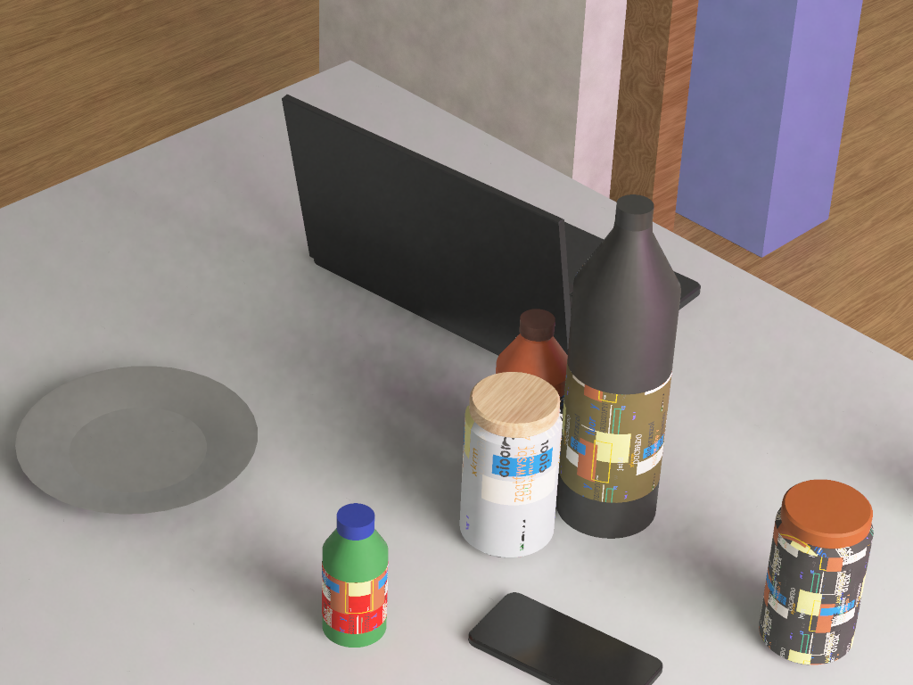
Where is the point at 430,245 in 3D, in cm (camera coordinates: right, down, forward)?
(-2.5, -9.1, 207.6)

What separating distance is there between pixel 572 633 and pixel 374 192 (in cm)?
50.7

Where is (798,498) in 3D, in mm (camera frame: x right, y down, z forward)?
(269, 122, 1737)

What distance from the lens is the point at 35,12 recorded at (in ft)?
14.451

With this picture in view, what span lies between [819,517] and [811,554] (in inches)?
1.15

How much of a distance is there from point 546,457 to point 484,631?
0.500 ft

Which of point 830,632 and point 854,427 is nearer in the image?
point 830,632

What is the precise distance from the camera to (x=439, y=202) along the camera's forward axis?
2024mm

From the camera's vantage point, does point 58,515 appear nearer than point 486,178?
Yes

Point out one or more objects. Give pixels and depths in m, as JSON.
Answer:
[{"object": "jar", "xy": [816, 572], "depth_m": 1.720}, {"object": "bottle", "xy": [618, 379], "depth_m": 1.804}]

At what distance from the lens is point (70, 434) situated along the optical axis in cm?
198.5

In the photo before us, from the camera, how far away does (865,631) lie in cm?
181.9

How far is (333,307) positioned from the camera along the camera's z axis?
85.53 inches

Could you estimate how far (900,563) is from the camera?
1.890 meters

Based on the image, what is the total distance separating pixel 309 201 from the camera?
2.166m

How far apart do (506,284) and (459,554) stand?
0.283m

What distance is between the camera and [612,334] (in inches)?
70.09

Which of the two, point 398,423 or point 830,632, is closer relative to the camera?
point 830,632
